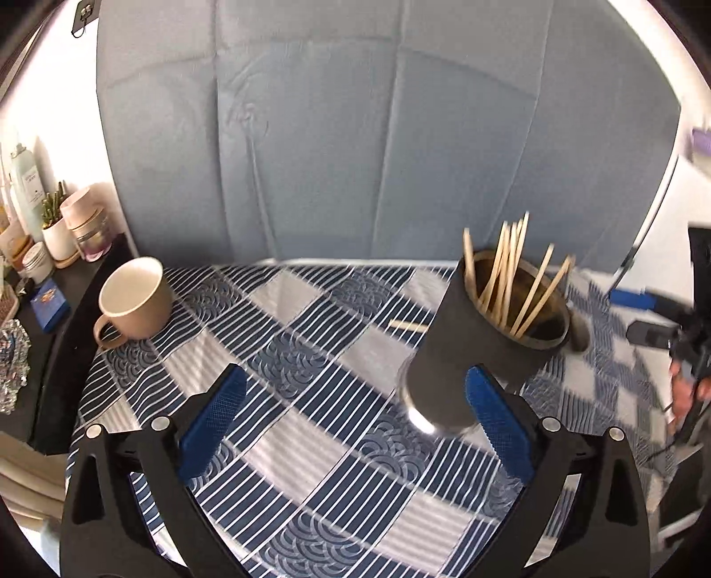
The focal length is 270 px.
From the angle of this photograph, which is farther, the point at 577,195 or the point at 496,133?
the point at 577,195

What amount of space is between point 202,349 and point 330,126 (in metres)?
0.30

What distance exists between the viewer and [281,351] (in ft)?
0.99

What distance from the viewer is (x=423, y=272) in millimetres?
433

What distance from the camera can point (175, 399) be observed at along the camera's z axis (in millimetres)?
235

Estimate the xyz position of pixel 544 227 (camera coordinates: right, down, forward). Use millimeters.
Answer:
(355, -117, 412)

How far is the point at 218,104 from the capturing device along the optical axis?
228 mm

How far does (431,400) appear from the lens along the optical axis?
23.4 cm

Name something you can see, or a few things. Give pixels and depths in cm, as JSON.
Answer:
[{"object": "beige mug", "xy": [133, 298], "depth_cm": 27.4}, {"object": "grey padded wall", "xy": [355, 134], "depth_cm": 28.0}, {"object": "blue patterned tablecloth", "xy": [284, 400], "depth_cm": 26.1}, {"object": "black cup", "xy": [471, 347], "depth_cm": 17.4}]

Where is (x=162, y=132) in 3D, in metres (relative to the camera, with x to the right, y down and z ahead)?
(-0.234, -0.192, 0.232)

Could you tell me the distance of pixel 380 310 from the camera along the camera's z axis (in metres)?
0.37

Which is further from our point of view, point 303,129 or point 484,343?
point 303,129

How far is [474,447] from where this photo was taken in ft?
0.79

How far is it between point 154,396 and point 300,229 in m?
0.29

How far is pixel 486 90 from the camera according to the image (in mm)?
240

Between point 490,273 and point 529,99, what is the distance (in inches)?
10.56

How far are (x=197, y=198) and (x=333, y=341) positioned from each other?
0.854 feet

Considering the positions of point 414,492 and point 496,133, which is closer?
point 414,492
